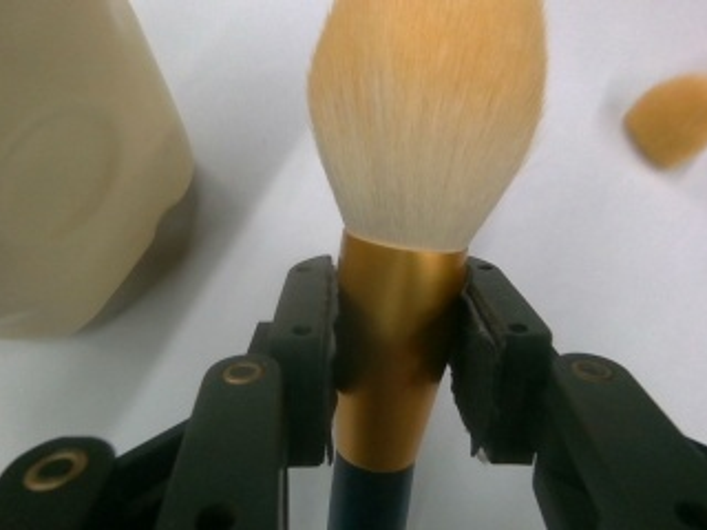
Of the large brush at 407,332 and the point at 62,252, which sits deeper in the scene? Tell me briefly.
It would be the point at 62,252.
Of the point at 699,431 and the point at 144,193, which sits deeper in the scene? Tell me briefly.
It would be the point at 699,431.
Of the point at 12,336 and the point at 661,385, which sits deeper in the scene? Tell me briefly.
It would be the point at 661,385.
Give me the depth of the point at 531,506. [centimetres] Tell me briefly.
14.9 cm or so.
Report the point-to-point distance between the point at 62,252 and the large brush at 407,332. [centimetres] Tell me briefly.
Approximately 8.7 cm.
